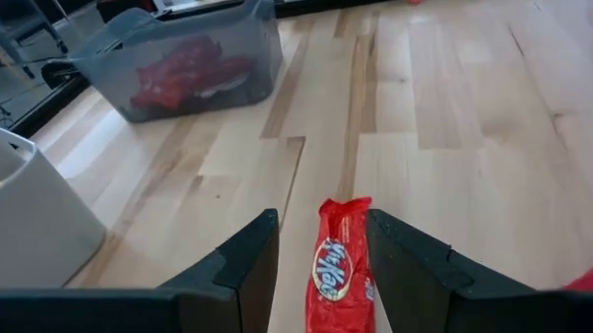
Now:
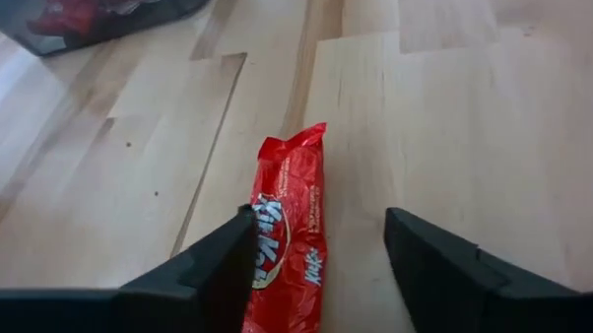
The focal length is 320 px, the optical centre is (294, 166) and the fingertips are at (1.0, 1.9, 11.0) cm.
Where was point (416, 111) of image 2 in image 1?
[430, 190]
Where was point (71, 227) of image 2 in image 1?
[177, 257]
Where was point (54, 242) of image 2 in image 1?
[165, 267]
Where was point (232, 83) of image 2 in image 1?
[297, 159]
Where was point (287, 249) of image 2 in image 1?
[351, 277]
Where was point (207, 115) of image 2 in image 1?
[279, 182]
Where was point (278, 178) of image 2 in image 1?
[340, 229]
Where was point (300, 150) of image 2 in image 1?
[355, 212]
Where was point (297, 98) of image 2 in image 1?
[347, 175]
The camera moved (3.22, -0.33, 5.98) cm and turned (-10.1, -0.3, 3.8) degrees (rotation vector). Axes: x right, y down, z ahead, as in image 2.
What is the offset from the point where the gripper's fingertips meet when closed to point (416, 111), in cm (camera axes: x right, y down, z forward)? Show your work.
Same point in image 1: (430, 190)
Lens distortion: small
Corrected for the turn = (430, 190) rotated by (10.1, 0.3, -3.8) degrees = (432, 124)
Parallax in x = 432 - 416 = 16 px
Pixels from centre = 432 - 294 = 138 px
Depth = (focal length * move right - pixels from centre * move ahead) / parallax = (320 * 3.22 - 138 * 5.98) / 16 = (1030.4 - 825.24) / 16 = 205.16 / 16 = 12.8 cm
Right of the camera = (x - centre x) * depth / focal length = (416 - 294) * 12.8 / 320 = 4.9 cm
Down from the camera = (y - centre y) * depth / focal length = (111 - 166) * 12.8 / 320 = -2.2 cm
Offset = (right, down, depth) - fingertips = (4.9, -2.2, 12.8) - (1.0, 1.9, 11.0) = (3.9, -4.1, 1.8) cm
Is that point where the fingertips would close? no
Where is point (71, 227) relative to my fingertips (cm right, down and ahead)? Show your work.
Same point in image 1: (177, 257)
Lens distortion: small
Corrected for the turn = (177, 257) rotated by (10.1, 0.3, -3.8) degrees = (187, 205)
Parallax in x = 187 - 71 = 116 px
Pixels from centre = 187 - 294 = -107 px
Depth = (focal length * move right - pixels from centre * move ahead) / parallax = (320 * 3.22 - (-107) * 5.98) / 116 = (1030.4 - (-639.86)) / 116 = 1670.26 / 116 = 14.4 cm
Right of the camera ≈ -10.2 cm
Down from the camera ≈ 2.8 cm
Offset = (right, down, depth) - fingertips = (-10.2, 2.8, 14.4) - (1.0, 1.9, 11.0) = (-11.2, 0.9, 3.4) cm
Is that point where the fingertips would close? no
